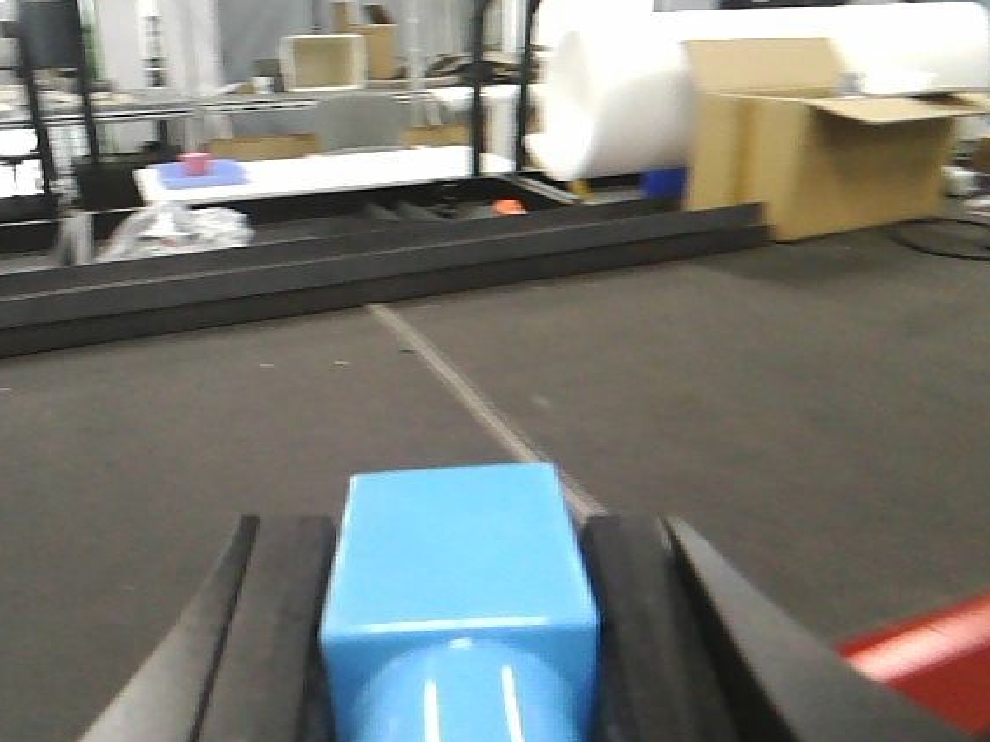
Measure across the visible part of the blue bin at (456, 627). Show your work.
Actual span ≈ 2.7 cm
Opposite edges: (321, 627), (596, 627)
Span in the image = 596 - 321 = 275 px
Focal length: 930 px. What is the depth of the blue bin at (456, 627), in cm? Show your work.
Depth = focal length · actual span / span in the image = 930 · 2.7 / 275 = 9.1 cm
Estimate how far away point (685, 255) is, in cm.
154.4
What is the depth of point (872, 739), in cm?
7.4
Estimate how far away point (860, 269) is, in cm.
145.4
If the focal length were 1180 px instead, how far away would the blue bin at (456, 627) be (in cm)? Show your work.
Depth = focal length · actual span / span in the image = 1180 · 2.7 / 275 = 11.6 cm
